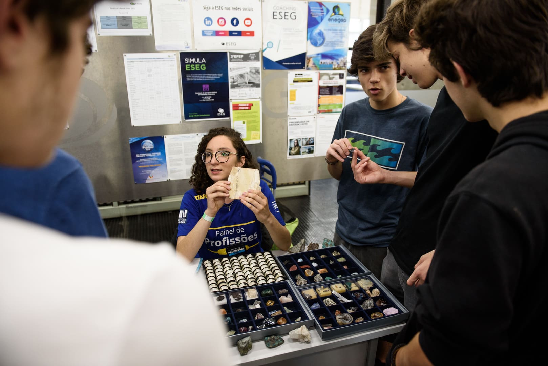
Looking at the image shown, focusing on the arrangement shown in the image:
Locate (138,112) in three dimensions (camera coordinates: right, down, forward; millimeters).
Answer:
(-1230, -642, 2982)

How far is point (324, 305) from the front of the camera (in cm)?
149

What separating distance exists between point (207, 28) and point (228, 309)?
96.7 inches

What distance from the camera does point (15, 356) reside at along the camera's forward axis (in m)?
0.31

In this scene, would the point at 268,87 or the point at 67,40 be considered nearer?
the point at 67,40

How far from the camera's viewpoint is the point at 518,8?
29.6 inches

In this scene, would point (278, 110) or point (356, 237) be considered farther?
point (278, 110)

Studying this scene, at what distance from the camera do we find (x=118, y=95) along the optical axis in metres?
2.91

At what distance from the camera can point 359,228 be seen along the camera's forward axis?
2043 millimetres

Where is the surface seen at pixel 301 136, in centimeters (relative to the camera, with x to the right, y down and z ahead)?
(30, -49, 348)

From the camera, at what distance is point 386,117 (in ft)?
6.57

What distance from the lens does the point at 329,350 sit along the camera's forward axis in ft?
4.63

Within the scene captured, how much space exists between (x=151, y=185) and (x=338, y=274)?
85.2 inches

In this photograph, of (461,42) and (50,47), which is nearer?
(50,47)

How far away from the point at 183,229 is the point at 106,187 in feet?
5.12

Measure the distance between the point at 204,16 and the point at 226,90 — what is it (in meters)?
0.66

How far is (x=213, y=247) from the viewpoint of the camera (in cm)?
203

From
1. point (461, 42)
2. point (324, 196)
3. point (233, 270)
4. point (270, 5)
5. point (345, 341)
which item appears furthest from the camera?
point (324, 196)

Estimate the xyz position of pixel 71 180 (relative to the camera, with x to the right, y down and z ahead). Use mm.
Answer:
(-393, -4, 640)

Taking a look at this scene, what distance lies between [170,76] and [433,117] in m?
2.31

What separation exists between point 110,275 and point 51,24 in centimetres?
26

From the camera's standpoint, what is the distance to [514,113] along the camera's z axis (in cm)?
78

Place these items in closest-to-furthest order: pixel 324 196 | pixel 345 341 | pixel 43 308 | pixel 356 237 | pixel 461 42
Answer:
pixel 43 308 → pixel 461 42 → pixel 345 341 → pixel 356 237 → pixel 324 196
